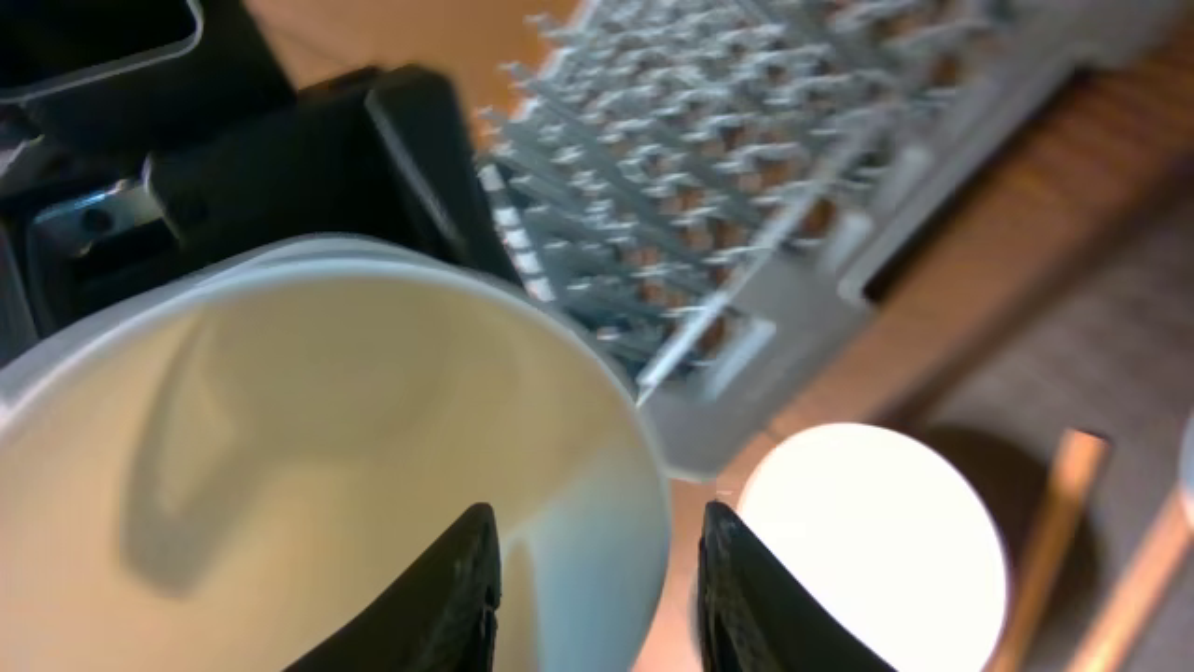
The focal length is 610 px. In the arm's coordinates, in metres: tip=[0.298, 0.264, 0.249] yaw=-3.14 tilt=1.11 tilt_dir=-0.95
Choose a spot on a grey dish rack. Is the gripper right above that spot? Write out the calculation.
Grey dish rack: pixel (739, 140)
Where the gripper would land: (1064, 571)
Offset right in the image ≈ -0.130 m
Offset up in the image ≈ 0.298 m
Image right, in the arm's axes = (cos(yaw), sin(yaw)) = (cos(-3.14), sin(-3.14)) = (-1.000, -0.002)
Image up, in the arm's axes = (-sin(yaw), cos(yaw)) = (0.002, -1.000)
Move = offset right × image right + offset up × image up = -0.130 × (-1.000, -0.002) + 0.298 × (0.002, -1.000) = (0.131, -0.298) m
New position = tip + move = (0.298, 0.264) + (0.131, -0.298) = (0.429, -0.034) m
Length of the move = √(0.131² + (-0.298)²) = 0.326 m
Lined up (within 0.02 m)? 0.326 ≥ 0.02, so no
